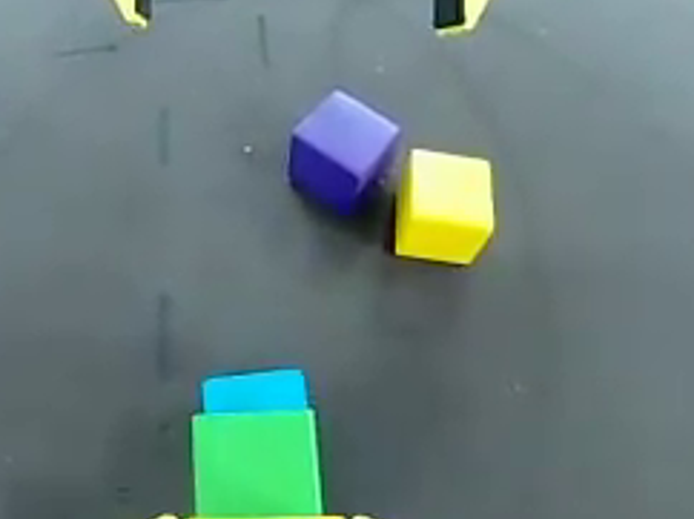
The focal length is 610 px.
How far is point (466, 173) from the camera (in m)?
0.208
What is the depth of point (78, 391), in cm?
20.7
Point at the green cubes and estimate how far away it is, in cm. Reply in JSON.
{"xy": [256, 460], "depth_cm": 14.2}
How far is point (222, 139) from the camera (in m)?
0.249
